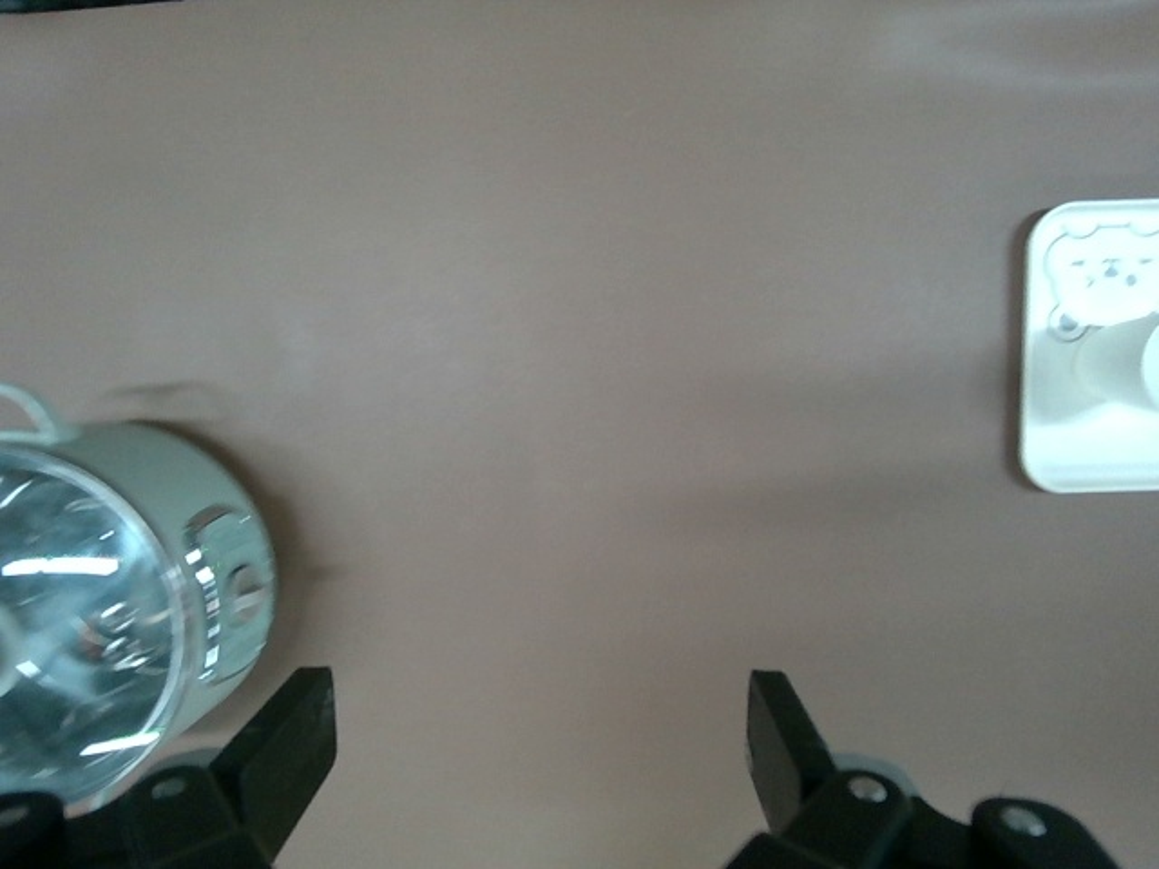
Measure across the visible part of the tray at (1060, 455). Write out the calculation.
Actual size ~ 22.3 cm
Edge pixels: (1088, 201), (1088, 491)
Size in the image = 491 - 201 = 290 px
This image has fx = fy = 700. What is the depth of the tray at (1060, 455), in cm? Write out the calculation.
Depth = focal length * actual size / size in the image = 700 * 22.3 / 290 = 53.8 cm
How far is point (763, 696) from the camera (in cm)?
13.8
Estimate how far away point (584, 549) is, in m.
0.567
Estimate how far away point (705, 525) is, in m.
0.563
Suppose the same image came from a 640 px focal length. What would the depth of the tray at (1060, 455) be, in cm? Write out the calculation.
Depth = focal length * actual size / size in the image = 640 * 22.3 / 290 = 49.2 cm
